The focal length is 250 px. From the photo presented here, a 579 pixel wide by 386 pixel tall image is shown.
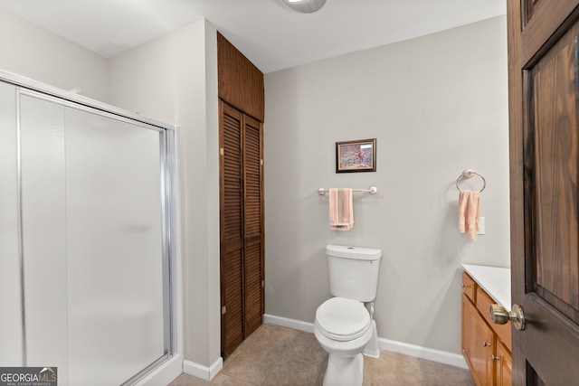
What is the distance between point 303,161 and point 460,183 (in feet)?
3.94

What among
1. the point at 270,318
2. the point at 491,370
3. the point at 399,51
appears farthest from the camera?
the point at 270,318

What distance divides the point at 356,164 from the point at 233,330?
1652 millimetres

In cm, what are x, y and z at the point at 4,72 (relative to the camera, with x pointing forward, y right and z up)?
(99, -113, 48)

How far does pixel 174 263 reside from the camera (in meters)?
1.75

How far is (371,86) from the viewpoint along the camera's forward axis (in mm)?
2023

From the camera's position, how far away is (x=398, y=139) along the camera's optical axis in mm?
1940

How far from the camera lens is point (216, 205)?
5.82 ft

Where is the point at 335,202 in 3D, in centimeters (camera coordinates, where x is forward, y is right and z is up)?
(202, 37, -8)

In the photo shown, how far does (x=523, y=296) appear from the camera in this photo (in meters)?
0.63

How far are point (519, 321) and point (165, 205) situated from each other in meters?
1.84

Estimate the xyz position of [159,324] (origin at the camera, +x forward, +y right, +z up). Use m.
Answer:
(1.71, -0.88, -0.89)

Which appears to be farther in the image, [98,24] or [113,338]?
[98,24]

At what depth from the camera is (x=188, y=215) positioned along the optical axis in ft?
5.78

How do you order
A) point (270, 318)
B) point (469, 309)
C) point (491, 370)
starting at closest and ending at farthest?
1. point (491, 370)
2. point (469, 309)
3. point (270, 318)

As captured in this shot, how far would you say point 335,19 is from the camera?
1.72m

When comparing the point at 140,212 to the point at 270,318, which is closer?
the point at 140,212

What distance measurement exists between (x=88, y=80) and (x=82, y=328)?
6.13ft

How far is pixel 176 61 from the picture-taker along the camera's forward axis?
70.5 inches

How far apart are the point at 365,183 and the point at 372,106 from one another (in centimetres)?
63

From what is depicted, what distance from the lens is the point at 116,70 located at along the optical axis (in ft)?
6.93

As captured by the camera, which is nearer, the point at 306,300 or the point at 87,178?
the point at 87,178

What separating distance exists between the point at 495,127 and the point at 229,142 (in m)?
1.88
